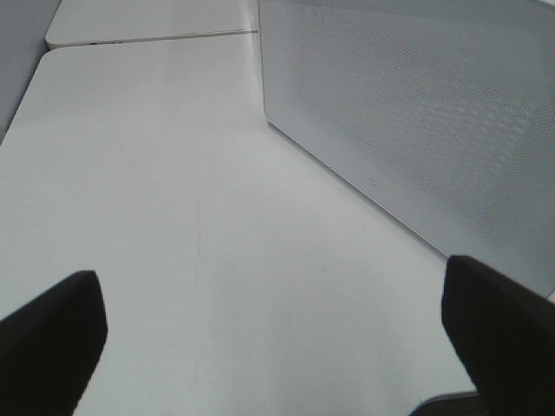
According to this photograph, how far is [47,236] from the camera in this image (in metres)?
0.447

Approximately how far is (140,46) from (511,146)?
56.8 cm

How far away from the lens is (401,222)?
0.435m

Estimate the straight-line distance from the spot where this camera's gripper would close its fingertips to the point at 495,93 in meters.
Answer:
0.224

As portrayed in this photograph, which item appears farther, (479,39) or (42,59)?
(42,59)

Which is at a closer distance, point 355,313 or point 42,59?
point 355,313

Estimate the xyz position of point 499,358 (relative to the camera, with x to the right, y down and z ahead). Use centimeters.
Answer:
(5.0, 3.8, 9.7)

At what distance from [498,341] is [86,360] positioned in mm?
99

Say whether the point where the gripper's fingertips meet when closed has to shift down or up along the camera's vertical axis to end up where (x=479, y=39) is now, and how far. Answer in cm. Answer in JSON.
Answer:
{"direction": "up", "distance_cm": 12.2}

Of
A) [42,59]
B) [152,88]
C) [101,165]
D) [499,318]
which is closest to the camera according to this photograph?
[499,318]

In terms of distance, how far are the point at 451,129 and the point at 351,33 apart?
0.108 metres

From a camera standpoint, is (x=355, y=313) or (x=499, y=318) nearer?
(x=499, y=318)

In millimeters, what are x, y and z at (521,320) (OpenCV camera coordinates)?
(50, 27, 88)

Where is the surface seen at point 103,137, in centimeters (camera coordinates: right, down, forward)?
(-21.7, -6.5, 54.1)

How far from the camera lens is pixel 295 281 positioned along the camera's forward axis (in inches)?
15.79

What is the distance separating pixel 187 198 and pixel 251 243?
9.5 cm

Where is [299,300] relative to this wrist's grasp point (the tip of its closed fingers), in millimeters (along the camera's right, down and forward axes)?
(22, 69, 268)

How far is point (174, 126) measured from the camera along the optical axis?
54.8cm

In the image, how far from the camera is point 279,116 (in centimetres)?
50.4

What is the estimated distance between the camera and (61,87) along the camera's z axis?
611 mm

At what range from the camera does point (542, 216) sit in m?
0.290

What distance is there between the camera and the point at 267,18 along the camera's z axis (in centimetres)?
42.0

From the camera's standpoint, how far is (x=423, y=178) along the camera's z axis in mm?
364

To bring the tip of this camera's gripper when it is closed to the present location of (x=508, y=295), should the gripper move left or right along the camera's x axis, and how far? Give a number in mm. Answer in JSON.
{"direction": "right", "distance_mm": 51}

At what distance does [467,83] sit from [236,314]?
262 mm

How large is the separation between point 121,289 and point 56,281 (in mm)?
66

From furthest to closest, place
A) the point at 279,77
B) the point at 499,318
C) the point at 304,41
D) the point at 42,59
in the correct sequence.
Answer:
the point at 42,59
the point at 279,77
the point at 304,41
the point at 499,318
